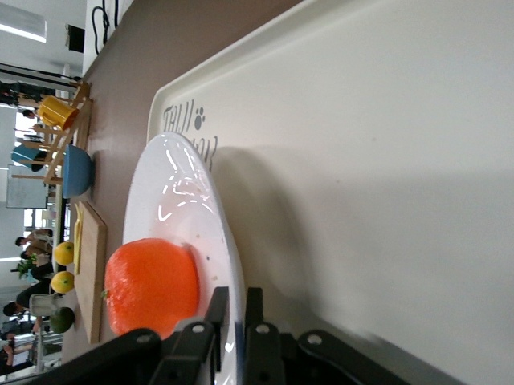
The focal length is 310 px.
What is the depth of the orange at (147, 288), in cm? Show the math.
Actual size ≈ 6.4 cm
Endpoints: (105, 288), (199, 288)
Size in pixels = 199 - 105 = 94 px
Depth = focal length * actual size / size in pixels = 310 * 6.4 / 94 = 21.1 cm
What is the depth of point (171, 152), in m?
0.229
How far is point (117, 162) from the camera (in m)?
0.537
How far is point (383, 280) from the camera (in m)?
0.117
